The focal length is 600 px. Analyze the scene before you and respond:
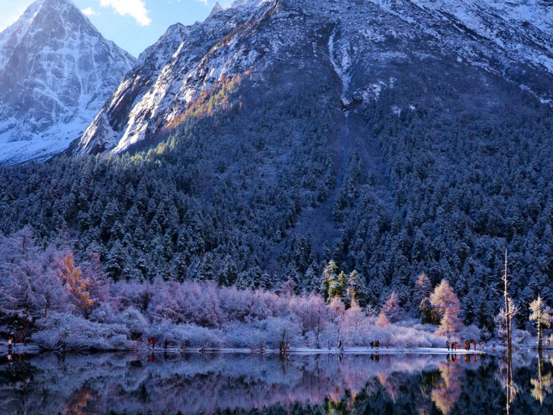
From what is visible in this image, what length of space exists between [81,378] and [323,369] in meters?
19.3

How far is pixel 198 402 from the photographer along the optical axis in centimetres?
2658

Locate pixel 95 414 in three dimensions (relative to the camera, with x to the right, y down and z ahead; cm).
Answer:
(-712, 815, 2260)

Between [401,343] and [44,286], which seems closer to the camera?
[44,286]

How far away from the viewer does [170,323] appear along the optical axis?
7248 centimetres

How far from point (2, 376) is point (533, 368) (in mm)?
41546

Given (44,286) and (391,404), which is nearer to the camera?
(391,404)

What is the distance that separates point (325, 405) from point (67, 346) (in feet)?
147

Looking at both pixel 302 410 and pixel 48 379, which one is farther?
pixel 48 379

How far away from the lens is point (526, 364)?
2271 inches

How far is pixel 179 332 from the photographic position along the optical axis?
70373 mm

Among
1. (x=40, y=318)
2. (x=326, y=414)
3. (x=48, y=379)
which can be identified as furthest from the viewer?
(x=40, y=318)

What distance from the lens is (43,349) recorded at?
6284cm

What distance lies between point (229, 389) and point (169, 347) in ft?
134

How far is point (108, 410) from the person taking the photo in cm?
2360

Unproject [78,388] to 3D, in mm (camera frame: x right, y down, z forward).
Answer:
(-10728, 9832, 31210)

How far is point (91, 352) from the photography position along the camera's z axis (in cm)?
6378

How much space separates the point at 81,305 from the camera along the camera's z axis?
68344 millimetres

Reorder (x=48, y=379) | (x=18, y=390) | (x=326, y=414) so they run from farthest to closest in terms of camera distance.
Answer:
(x=48, y=379), (x=18, y=390), (x=326, y=414)

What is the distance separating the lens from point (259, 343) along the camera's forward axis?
234 ft

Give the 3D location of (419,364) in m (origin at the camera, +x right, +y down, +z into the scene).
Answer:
(12.86, 14.24, 55.53)

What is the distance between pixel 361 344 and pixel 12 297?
45.0 m

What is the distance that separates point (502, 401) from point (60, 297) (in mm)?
50350
